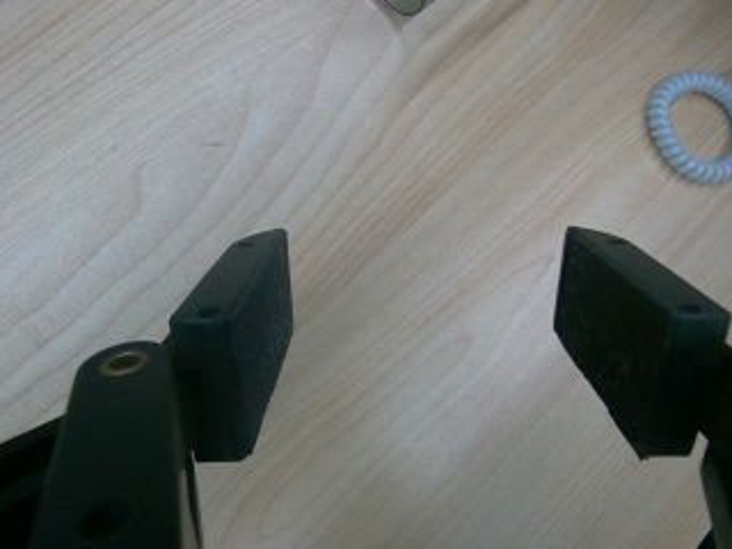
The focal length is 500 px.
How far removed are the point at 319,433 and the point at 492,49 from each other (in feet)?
0.58

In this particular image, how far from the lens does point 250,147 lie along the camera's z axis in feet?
0.64

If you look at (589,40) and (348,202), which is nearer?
(348,202)

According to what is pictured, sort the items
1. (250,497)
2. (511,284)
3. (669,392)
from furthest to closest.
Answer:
(511,284) → (250,497) → (669,392)

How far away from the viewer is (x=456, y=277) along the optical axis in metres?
0.20

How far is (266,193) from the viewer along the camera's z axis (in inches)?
7.61

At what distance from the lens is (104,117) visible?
191mm

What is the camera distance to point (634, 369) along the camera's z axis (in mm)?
81

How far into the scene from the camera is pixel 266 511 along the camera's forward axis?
0.18m

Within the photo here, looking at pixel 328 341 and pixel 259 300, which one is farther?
pixel 328 341

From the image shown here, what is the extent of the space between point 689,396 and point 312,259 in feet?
0.46

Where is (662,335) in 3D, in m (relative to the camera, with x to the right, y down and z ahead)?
(0.046, 0.009, 0.074)

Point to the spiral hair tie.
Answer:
(703, 126)

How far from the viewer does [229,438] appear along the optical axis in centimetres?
8.4

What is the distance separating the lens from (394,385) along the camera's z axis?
0.19 m

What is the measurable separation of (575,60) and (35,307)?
23.9 centimetres

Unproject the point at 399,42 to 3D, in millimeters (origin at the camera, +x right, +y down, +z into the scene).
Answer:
(14, -98, 209)

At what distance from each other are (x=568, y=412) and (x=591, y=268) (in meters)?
0.12
